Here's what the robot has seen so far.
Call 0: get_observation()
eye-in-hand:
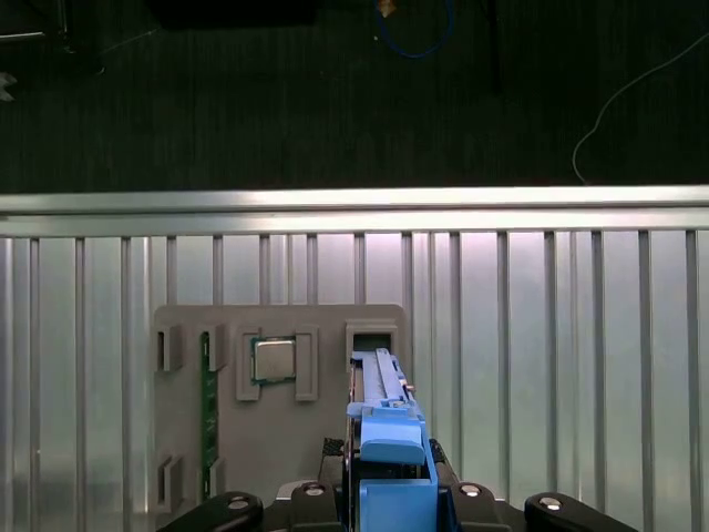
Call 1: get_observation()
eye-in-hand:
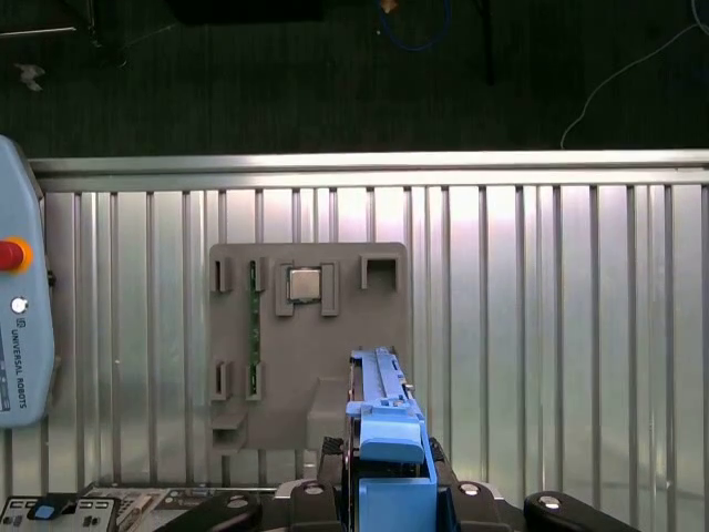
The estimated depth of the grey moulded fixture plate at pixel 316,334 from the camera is 18 inches.
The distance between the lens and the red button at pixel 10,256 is 16 inches.
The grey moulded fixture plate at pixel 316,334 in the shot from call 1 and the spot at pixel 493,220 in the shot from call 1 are 9 inches apart.
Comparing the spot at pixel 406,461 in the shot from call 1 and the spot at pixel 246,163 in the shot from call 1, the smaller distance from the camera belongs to the spot at pixel 406,461 in the shot from call 1.
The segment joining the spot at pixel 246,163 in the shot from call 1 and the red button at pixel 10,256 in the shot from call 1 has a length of 10 inches.
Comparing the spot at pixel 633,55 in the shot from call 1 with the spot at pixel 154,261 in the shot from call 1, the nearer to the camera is the spot at pixel 154,261 in the shot from call 1.
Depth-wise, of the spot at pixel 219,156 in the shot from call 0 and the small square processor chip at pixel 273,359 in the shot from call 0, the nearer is the small square processor chip at pixel 273,359 in the shot from call 0.
